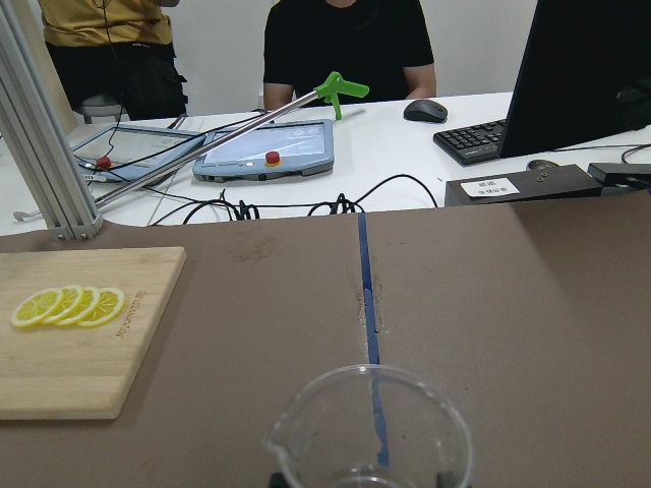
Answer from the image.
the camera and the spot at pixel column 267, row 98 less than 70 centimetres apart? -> no
